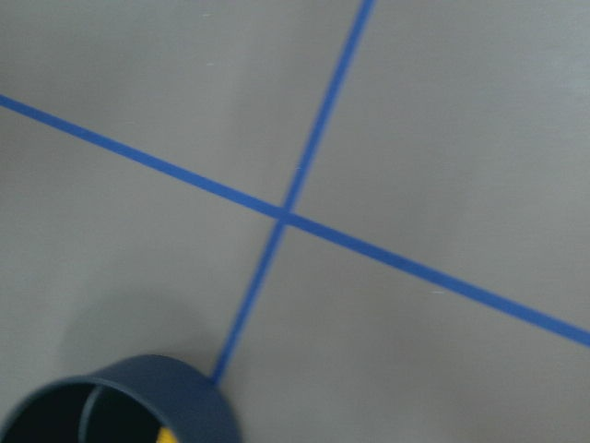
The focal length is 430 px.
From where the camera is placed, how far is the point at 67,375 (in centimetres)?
38.5

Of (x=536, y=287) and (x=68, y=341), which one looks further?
(x=68, y=341)

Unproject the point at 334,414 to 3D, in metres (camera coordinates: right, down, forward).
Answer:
(0.030, 0.151, 0.330)

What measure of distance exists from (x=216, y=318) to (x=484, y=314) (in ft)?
0.684

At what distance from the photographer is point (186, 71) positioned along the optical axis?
36.8cm

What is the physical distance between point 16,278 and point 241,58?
29.5cm

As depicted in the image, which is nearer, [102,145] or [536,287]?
[536,287]

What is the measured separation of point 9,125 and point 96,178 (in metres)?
0.113

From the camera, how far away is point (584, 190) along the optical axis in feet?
0.966

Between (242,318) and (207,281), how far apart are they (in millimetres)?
43

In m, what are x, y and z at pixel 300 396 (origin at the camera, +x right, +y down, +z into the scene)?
(0.004, 0.139, 0.336)

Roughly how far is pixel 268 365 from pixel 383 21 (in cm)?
28.6

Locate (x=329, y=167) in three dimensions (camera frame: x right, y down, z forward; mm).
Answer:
(27, -42, 337)

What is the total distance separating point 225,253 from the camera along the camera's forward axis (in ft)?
1.164

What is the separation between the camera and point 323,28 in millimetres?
342

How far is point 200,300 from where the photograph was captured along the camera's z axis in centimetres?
35.8

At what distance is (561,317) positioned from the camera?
0.969ft

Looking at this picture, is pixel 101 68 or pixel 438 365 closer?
pixel 438 365

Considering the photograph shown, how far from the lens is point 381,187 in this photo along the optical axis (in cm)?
32.7

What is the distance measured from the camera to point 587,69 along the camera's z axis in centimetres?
29.6

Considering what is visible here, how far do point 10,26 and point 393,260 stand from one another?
0.427 m
